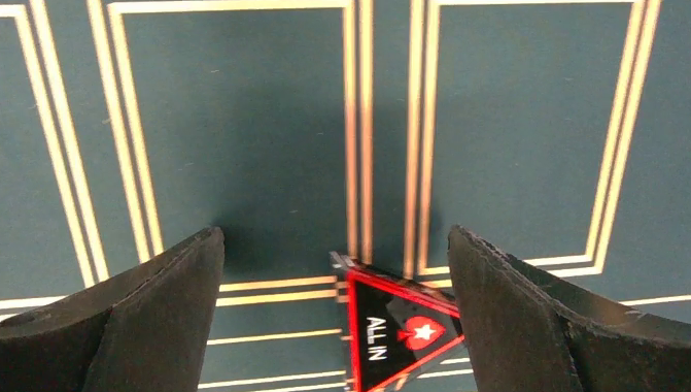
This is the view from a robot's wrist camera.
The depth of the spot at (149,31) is 12 cm.
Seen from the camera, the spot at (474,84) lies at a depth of 14 cm.
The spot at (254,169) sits 14 cm from the camera.
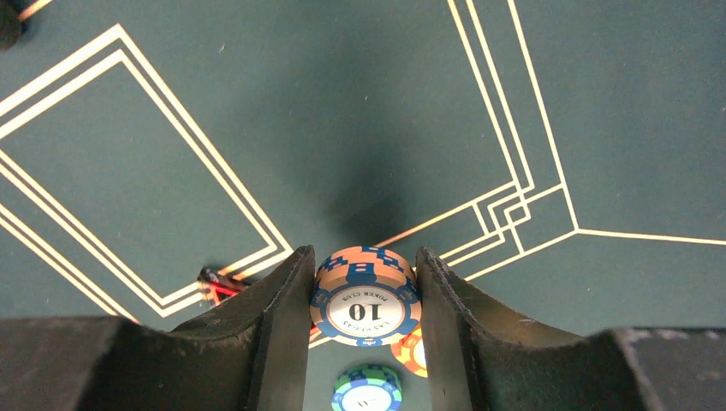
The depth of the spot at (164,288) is 18 cm.
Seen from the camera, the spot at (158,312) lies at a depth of 18 cm.
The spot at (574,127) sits 15 cm from the camera.
